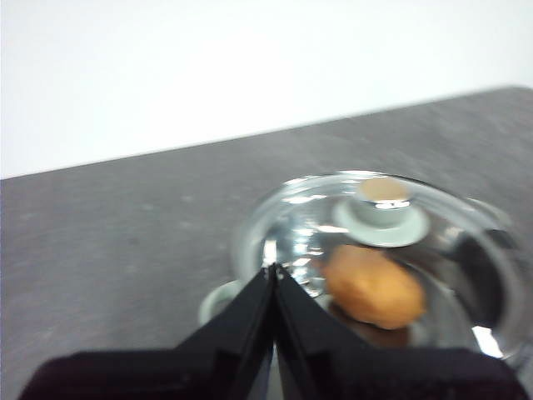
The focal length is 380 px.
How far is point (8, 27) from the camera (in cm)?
57.0
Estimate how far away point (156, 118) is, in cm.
73.3
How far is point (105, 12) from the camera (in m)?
0.60
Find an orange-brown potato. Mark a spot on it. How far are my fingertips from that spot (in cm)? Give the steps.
Where the fingertips would meet: pixel (272, 276), depth ≈ 13.3 cm
Orange-brown potato: pixel (373, 285), depth ≈ 32.4 cm
Ahead = object depth - fingertip depth = 32.4 - 13.3 = 19.1 cm
Right of the fingertips ≈ 8.6 cm
Down from the fingertips ≈ 4.6 cm
Straight-line distance = sqrt(ahead^2 + right^2 + down^2) = sqrt(19.1^2 + 8.6^2 + 4.6^2) = 21.4 cm
